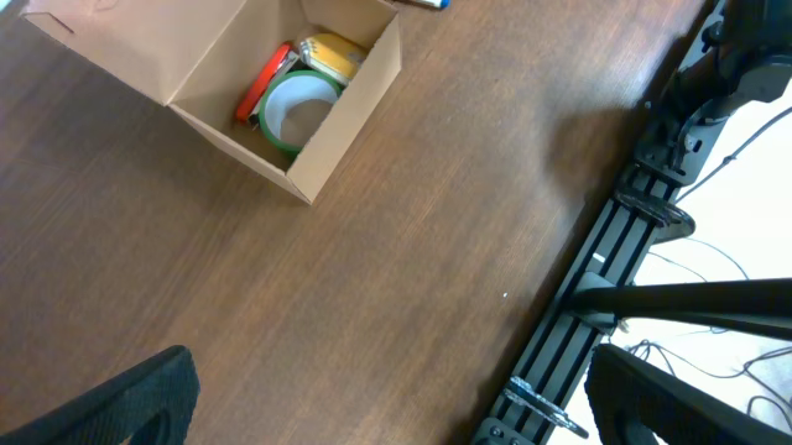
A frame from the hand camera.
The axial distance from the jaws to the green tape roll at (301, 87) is 37.7 cm.
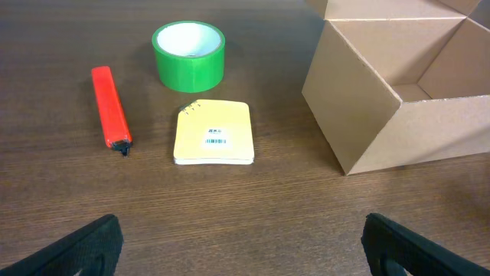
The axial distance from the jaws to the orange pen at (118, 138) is 13.4 cm.
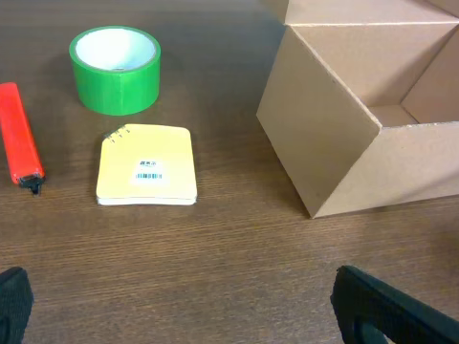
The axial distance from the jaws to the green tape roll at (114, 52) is 29.3 cm.
